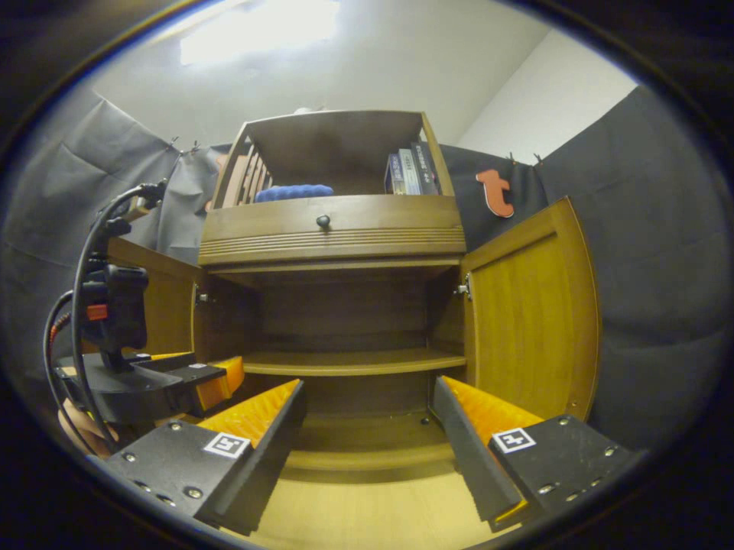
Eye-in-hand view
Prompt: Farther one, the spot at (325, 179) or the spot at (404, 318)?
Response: spot at (325, 179)

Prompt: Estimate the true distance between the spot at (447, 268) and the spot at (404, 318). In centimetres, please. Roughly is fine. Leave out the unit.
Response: 36

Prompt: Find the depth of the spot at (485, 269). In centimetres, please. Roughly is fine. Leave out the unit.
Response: 40

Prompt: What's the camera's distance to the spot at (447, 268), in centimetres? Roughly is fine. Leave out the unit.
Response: 53

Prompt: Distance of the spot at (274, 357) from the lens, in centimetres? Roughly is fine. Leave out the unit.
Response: 58

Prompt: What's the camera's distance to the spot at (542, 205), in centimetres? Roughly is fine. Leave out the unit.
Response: 104

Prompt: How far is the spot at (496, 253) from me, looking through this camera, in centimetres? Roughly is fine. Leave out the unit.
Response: 36

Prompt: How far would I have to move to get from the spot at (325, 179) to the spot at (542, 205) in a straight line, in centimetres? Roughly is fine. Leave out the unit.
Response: 113

